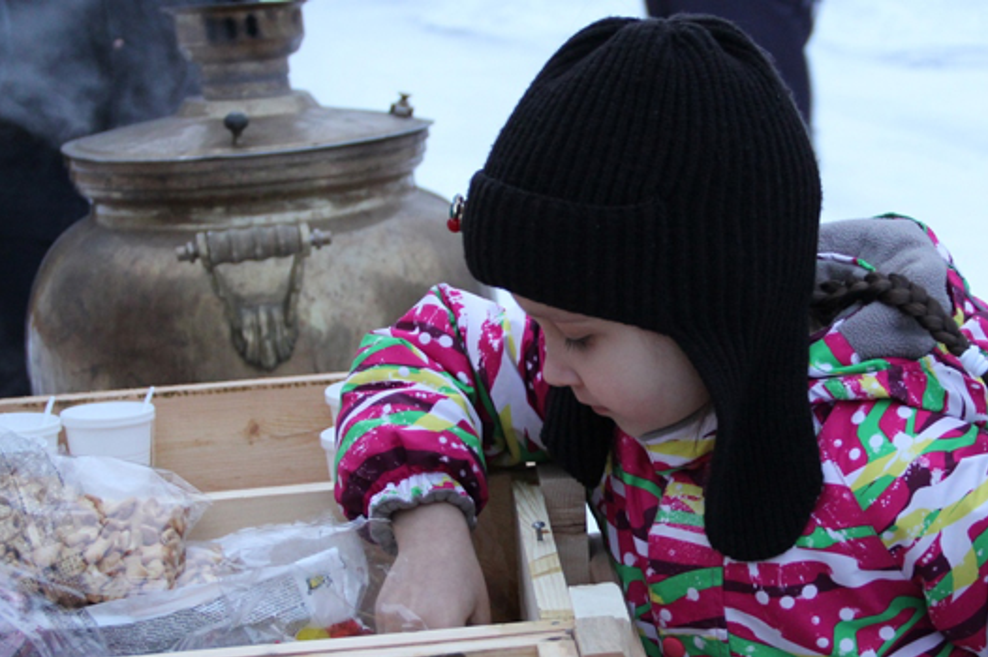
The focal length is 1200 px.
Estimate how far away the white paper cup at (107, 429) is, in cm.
135.4
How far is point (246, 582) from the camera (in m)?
1.11
